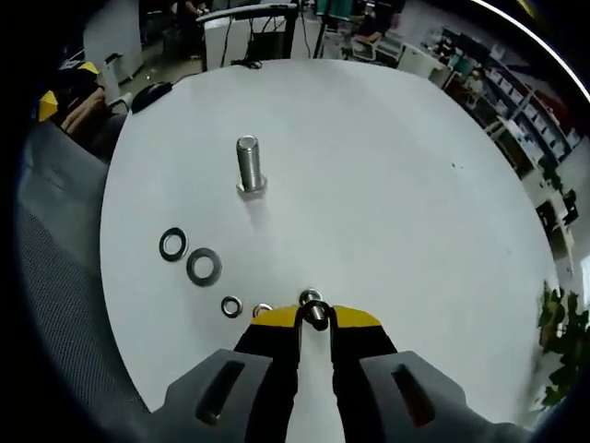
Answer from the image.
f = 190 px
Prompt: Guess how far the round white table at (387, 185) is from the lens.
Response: 23.7 cm

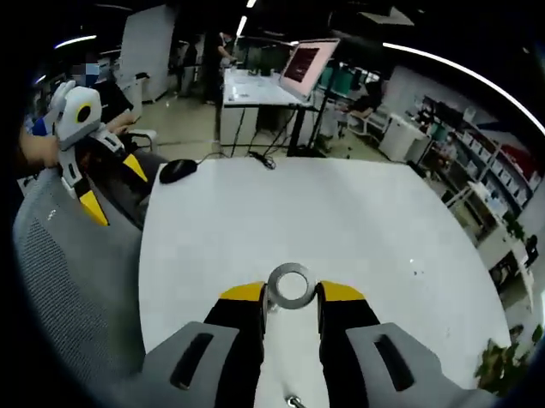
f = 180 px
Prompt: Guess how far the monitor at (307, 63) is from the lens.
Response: 50.4 cm

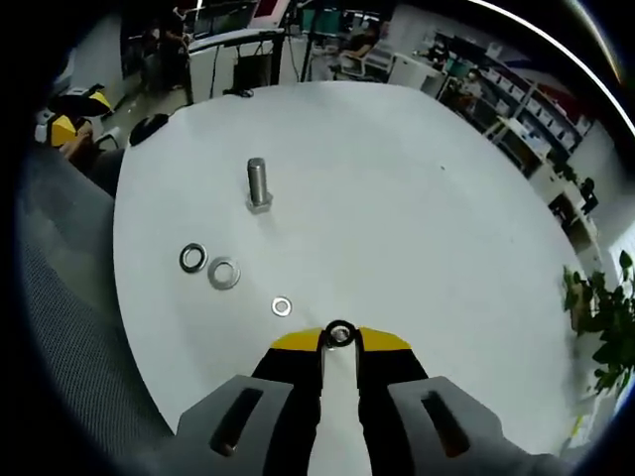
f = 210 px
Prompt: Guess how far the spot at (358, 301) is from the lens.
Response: 20.7 cm

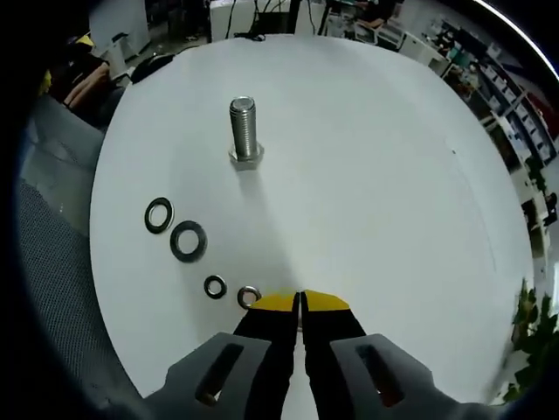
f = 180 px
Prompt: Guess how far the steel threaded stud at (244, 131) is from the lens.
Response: 13.1 cm

